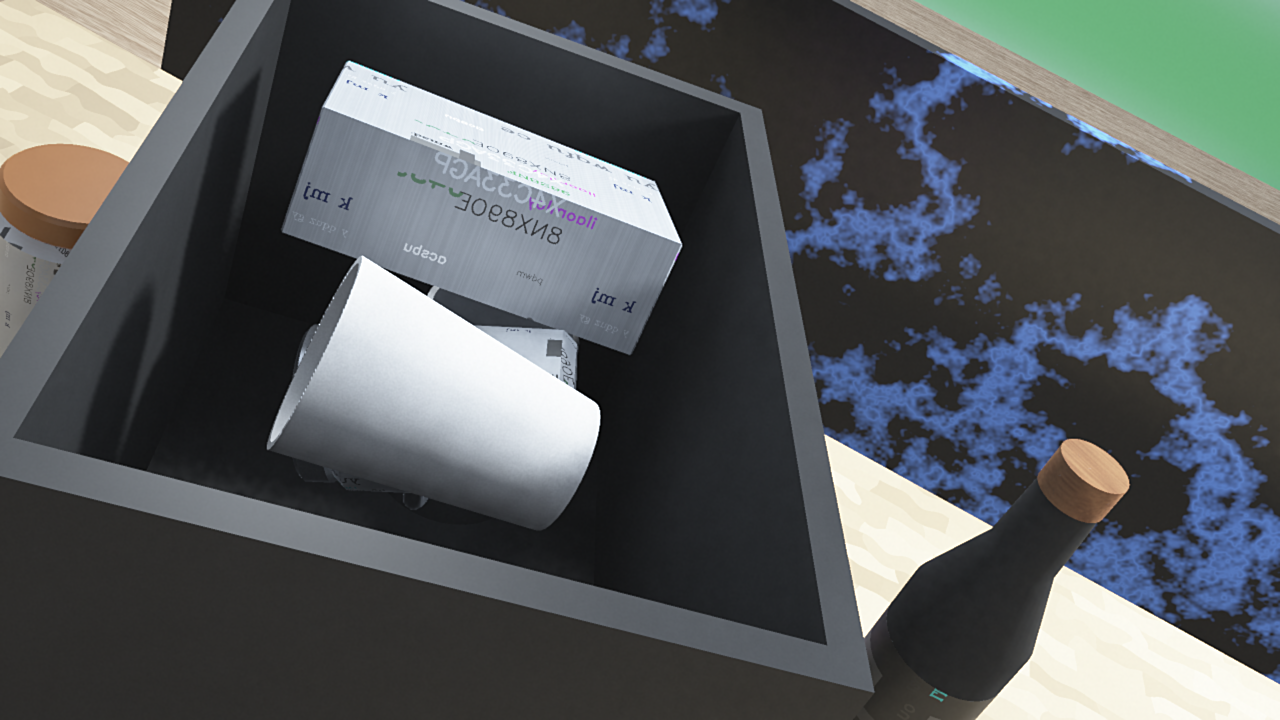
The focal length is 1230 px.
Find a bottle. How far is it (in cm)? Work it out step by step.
Location: (986, 596)
Edge pixels: (940, 555), (1038, 631)
Span in pixels = sqrt((1038 - 940)**2 + (631 - 555)**2) = 124 px
Physical span ~ 5.0 cm
Distance from the camera = focal length * physical span / span in pixels = 1230 * 5.0 / 124 = 49.6 cm
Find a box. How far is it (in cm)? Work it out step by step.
Location: (483, 210)
Edge pixels: (310, 144), (668, 272)
Span in pixels = sqrt((668 - 310)**2 + (272 - 144)**2) = 380 px
Physical span ~ 15.8 cm
Distance from the camera = focal length * physical span / span in pixels = 1230 * 15.8 / 380 = 51.1 cm
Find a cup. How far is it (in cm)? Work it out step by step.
Location: (433, 406)
Edge pixels: (405, 490), (484, 333)
Span in pixels = sqrt((484 - 405)**2 + (490 - 333)**2) = 176 px
Physical span ~ 6.4 cm
Distance from the camera = focal length * physical span / span in pixels = 1230 * 6.4 / 176 = 44.7 cm
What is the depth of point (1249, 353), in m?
0.924
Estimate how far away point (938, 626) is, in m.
0.517
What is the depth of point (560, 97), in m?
0.641
